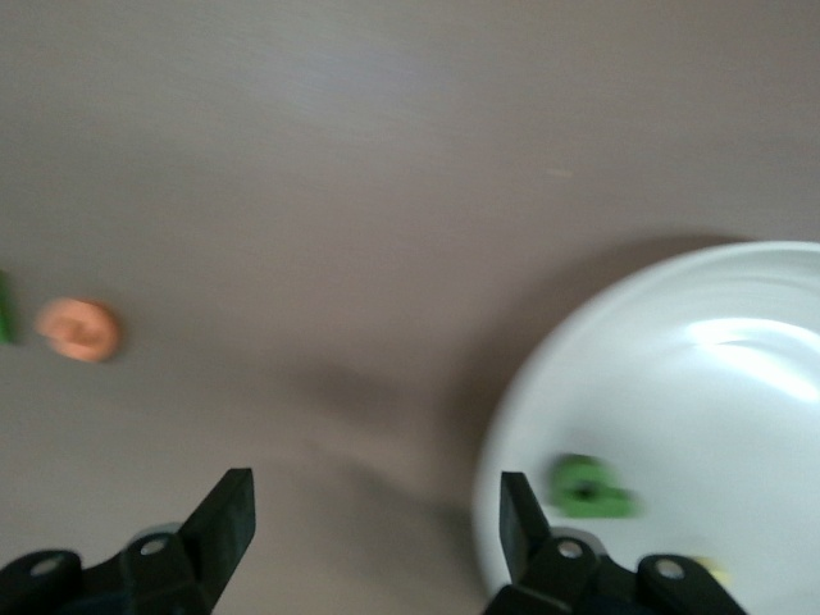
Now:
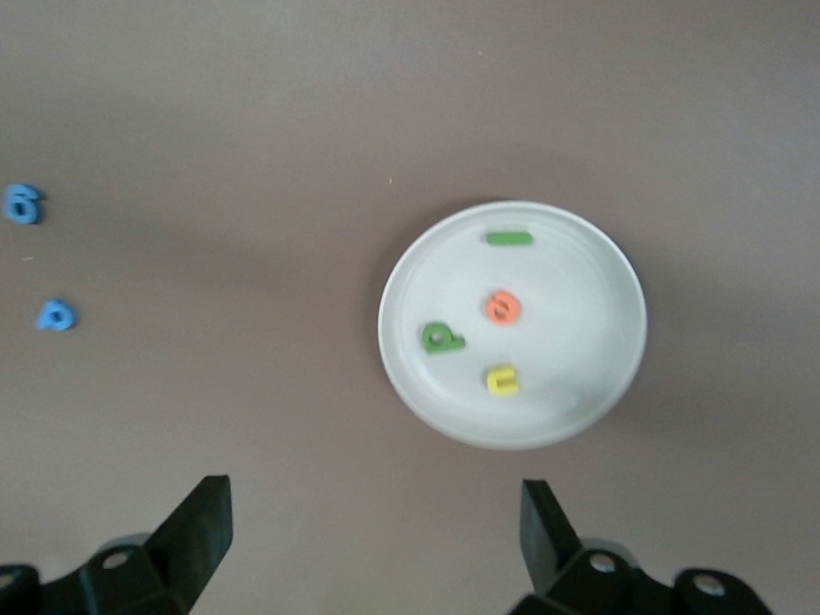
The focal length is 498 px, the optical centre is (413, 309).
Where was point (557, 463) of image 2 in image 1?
out of view
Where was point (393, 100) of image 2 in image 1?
[593, 27]
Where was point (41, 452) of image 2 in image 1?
out of view
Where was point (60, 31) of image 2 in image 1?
out of view
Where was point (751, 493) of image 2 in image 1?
out of view
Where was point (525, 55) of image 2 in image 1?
out of view
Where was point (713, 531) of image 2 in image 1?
out of view
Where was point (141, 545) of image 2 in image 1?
on the gripper
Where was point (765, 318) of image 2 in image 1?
out of view
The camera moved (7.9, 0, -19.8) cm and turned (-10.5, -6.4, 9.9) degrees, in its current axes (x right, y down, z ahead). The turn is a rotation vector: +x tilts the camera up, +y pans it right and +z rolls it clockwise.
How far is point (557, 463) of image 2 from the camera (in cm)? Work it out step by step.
Match in image 1: out of view, so can't triangulate
Depth by eye ≈ 43.9 cm
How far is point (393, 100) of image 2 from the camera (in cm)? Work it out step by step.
Match in image 1: (593, 27)
Lens distortion: small
Without the rotation = (593, 27) rotated by (10.5, 6.4, -9.9) degrees = (619, -167)
Shift in y = -167 - 100 = -267 px
Pixels from centre = -167 - 309 = -476 px
Depth = (focal length * move down - pixels from centre * move ahead) / shift = (498 * 0 - (-476) * (-19.8)) / (-267) = (0 - 9424.8) / (-267) = -9424.8 / (-267) = 35.3 cm
